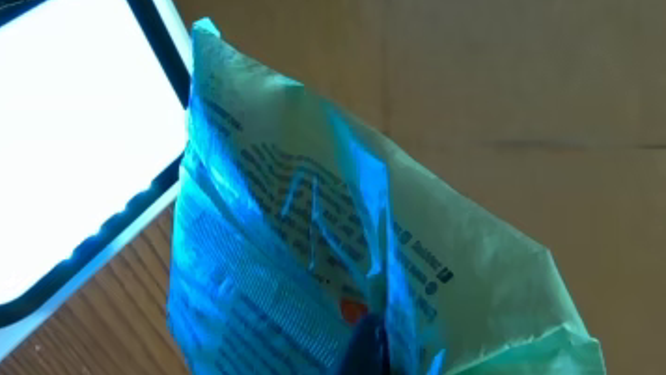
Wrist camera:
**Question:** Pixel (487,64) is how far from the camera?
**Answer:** 9.1 in

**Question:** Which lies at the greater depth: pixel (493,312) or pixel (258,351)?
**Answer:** pixel (258,351)

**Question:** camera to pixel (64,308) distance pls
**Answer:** 10.4 in

